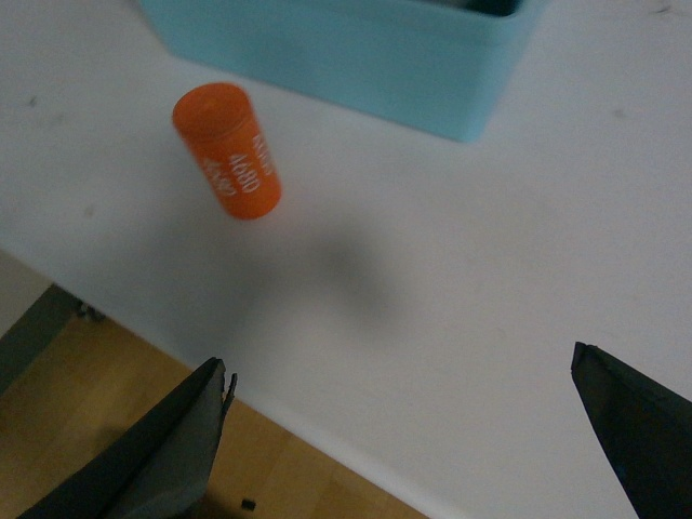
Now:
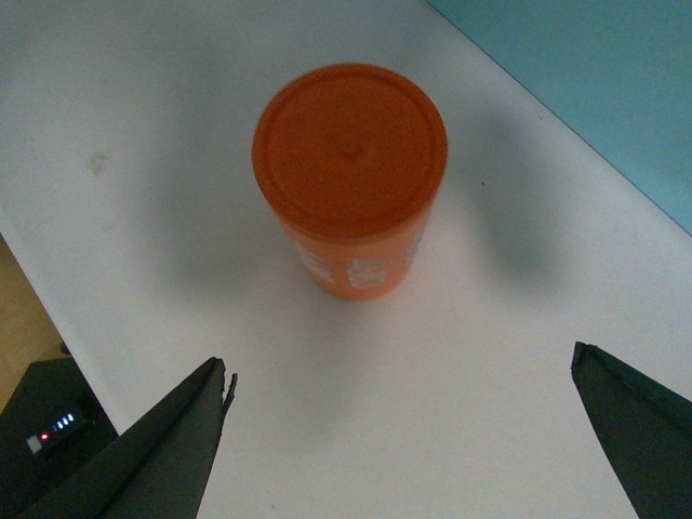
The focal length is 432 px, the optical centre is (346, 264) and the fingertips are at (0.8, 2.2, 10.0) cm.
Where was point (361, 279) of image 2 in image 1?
[244, 179]
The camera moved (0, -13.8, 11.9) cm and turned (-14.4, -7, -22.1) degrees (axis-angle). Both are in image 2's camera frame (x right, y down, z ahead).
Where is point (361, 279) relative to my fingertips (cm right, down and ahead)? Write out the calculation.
Same point in image 1: (244, 179)
Lens distortion: small
Corrected for the turn = (244, 179) rotated by (14.4, 7, 22.1) degrees = (354, 37)
Parallax in y = 37 - 279 = -242 px
Pixels from centre = 37 - 264 = -227 px
Depth = (focal length * move down - pixels from centre * move ahead) / parallax = (432 * (-13.8) - (-227) * 11.9) / (-242) = (-5961.6 - (-2701.3)) / (-242) = -3260.3 / (-242) = 13.5 cm
Right of the camera = (x - centre x) * depth / focal length = (361 - 346) * 13.5 / 432 = 0.5 cm
Down from the camera = (y - centre y) * depth / focal length = (279 - 264) * 13.5 / 432 = 0.5 cm
From the fingertips = (right, down, depth) - fingertips = (0.5, 0.5, 13.5) - (0.8, 2.2, 10.0) = (-0.3, -1.7, 3.5) cm
Between the fingers? no
